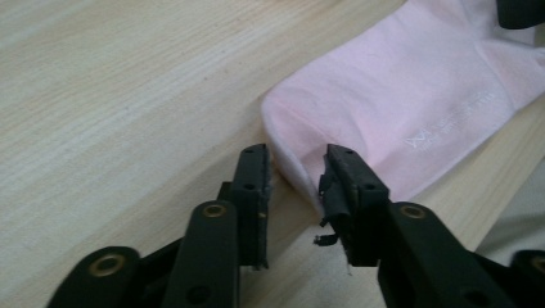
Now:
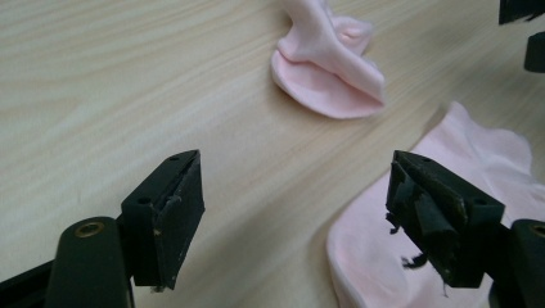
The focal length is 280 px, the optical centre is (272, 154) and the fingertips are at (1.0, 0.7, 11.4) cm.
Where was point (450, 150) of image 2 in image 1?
[438, 17]
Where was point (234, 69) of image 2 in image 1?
out of view
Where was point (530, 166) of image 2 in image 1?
[534, 36]
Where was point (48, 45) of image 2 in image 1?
out of view
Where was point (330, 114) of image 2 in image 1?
out of view
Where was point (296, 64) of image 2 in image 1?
out of view
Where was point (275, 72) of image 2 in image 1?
out of view
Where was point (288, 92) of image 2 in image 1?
out of view
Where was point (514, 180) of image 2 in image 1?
[516, 46]
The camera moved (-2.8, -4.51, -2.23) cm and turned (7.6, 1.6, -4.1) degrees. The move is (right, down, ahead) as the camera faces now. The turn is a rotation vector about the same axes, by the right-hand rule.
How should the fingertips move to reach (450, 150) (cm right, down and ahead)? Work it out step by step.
In image 1: (438, 17)
Lens distortion: small
Corrected for the turn = (438, 17) rotated by (-7.6, -1.6, 4.1) degrees = (427, 73)
Parallax in y = 73 − 150 = -77 px
Pixels from centre = 73 − 154 = -81 px
Depth = (focal length × move down − pixels from centre × move ahead) ÷ parallax = (280 × (-4.51) − (-81) × (-2.23)) ÷ (-77) = (-1262.8 − 180.63) ÷ (-77) = -1443.43 ÷ (-77) = 18.7 cm
Right of the camera = (x − centre x) × depth ÷ focal length = (450 − 272) × 18.7 ÷ 280 = 11.9 cm
Down from the camera = (y − centre y) × depth ÷ focal length = (150 − 154) × 18.7 ÷ 280 = -0.3 cm
Offset = (right, down, depth) − fingertips = (11.9, -0.3, 18.7) − (1.0, 0.7, 11.4) = (10.9, -1.0, 7.3) cm
Between the fingers? no
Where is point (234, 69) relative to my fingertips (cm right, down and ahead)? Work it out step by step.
In image 1: out of view, so can't triangulate
Estimated depth ≈ 17.8 cm
Right of the camera = (x − centre x) × depth ÷ focal length = (234 − 272) × 17.8 ÷ 280 = -2.4 cm
Down from the camera = (y − centre y) × depth ÷ focal length = (69 − 154) × 17.8 ÷ 280 = -5.4 cm
Offset = (right, down, depth) − fingertips = (-2.4, -5.4, 17.8) − (1.0, 0.7, 11.4) = (-3.4, -6.1, 6.4) cm
Between the fingers? no
